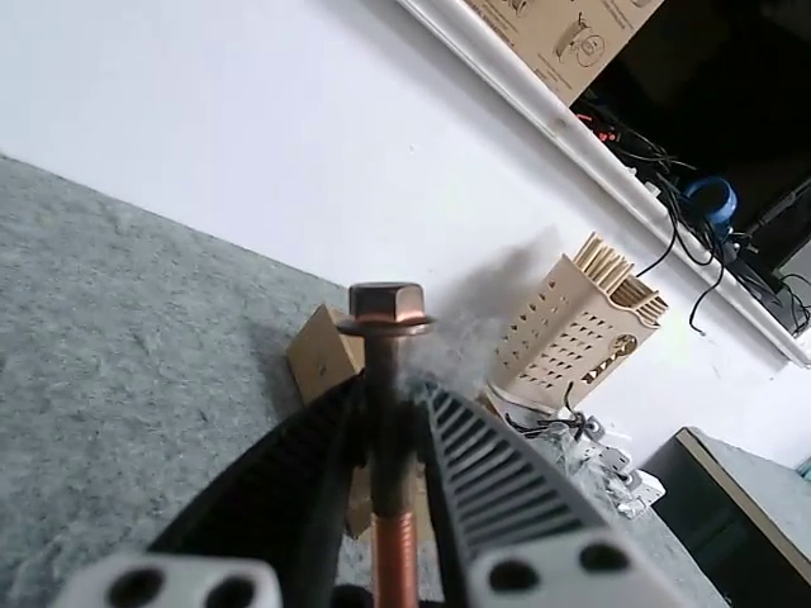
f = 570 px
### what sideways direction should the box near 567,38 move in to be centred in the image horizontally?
left

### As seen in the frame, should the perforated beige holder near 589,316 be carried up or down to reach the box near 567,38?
up

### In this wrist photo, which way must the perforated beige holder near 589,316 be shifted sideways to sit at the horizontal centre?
left

